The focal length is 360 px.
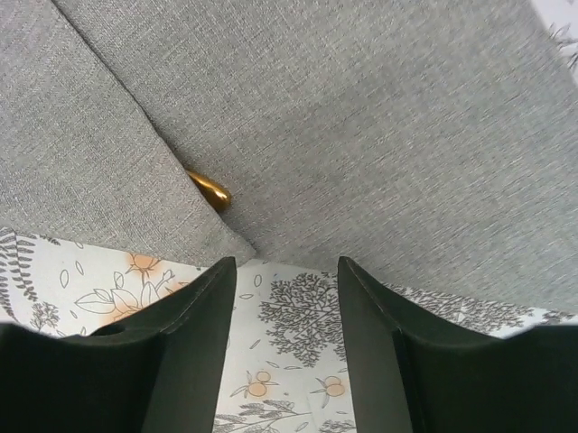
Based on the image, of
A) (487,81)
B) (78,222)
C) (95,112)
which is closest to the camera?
(487,81)

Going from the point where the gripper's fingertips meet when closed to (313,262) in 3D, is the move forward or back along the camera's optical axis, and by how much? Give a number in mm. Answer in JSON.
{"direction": "forward", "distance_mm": 36}

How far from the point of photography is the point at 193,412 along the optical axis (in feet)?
0.281

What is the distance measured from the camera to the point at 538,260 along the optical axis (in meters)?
0.175

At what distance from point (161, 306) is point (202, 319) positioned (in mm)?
11

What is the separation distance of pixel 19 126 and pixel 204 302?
159mm

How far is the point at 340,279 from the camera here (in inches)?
5.59

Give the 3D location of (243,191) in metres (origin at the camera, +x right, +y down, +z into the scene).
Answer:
(-0.023, -0.015, 0.179)

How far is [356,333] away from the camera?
0.107 m

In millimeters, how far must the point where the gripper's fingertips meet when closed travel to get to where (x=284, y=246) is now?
34

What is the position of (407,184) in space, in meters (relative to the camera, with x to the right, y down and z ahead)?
(0.057, -0.017, 0.170)

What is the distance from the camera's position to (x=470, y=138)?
160 mm

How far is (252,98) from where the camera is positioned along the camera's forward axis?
0.539ft

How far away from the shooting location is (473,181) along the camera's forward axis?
6.55 inches

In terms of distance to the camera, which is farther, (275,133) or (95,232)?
(95,232)

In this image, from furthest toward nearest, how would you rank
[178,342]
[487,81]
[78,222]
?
[78,222], [487,81], [178,342]

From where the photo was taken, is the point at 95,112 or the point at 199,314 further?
the point at 95,112

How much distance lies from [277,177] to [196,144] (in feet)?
0.140

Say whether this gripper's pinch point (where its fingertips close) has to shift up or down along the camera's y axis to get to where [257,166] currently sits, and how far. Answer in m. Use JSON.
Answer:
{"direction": "up", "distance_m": 0.046}

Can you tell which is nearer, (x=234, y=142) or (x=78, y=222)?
(x=234, y=142)

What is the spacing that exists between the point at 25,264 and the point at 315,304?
173 mm

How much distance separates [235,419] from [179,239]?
0.422 feet

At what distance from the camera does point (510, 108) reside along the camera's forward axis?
0.508ft

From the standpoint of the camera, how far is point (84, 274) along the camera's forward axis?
20.6cm

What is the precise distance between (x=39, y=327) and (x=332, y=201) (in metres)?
0.201

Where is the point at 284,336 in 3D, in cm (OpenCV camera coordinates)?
(-0.3, 6.7, 20.4)

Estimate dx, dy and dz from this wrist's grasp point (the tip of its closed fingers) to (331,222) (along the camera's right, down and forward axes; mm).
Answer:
(23, -18, 28)
